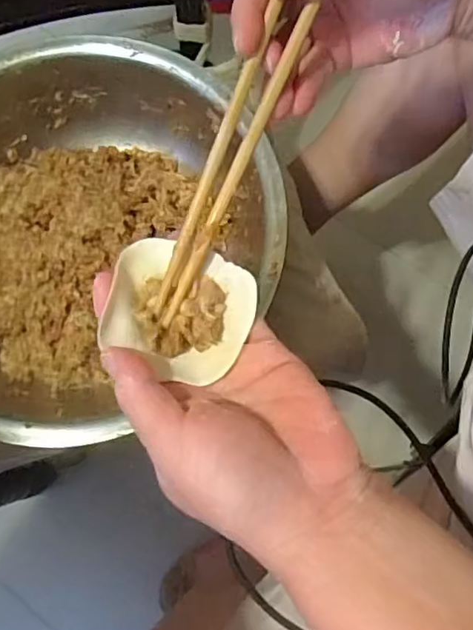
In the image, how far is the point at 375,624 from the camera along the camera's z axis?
0.228m

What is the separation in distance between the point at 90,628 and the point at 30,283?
73.8 centimetres

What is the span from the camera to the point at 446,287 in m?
0.970

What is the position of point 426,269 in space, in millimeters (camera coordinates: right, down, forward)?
(332, -81, 981)

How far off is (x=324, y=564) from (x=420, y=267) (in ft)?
2.714

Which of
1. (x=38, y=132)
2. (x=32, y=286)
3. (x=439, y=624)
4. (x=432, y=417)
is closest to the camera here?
(x=439, y=624)

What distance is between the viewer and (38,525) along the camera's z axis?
1000mm

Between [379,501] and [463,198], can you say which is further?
[463,198]

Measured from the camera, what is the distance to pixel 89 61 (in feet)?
1.592

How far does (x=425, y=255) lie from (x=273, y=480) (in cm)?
83.8

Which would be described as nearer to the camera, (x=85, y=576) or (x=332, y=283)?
(x=332, y=283)

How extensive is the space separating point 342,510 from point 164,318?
0.385 ft

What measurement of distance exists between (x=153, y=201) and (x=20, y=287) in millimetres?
137

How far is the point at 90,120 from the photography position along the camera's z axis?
1.803 feet

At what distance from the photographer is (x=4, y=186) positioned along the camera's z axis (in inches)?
20.59

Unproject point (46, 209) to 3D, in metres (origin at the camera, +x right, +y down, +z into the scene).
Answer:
(-0.172, -0.097, 0.508)

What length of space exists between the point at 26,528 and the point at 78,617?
0.165m

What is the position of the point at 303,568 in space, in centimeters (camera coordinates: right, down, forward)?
(2.6, 9.6, 23.1)

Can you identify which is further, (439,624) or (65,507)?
(65,507)

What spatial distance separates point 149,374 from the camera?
0.257 m

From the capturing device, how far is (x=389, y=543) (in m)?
0.233

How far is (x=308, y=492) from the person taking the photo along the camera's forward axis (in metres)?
0.234

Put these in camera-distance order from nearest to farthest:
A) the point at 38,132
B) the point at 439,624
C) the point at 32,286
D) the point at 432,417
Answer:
the point at 439,624, the point at 32,286, the point at 38,132, the point at 432,417
